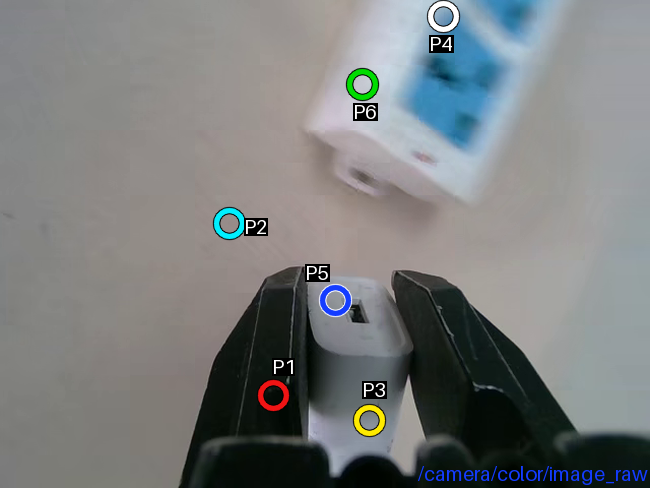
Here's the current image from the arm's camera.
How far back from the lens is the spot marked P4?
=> 13.5 centimeters.
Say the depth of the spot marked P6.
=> 14.1 centimeters.
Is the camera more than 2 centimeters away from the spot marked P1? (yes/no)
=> Yes.
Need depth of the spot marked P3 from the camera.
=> 8.6 centimeters.
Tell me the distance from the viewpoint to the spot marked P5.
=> 9.5 centimeters.
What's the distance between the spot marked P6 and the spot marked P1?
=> 11.4 centimeters.
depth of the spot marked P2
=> 14.7 centimeters.
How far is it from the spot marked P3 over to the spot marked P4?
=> 12.9 centimeters.
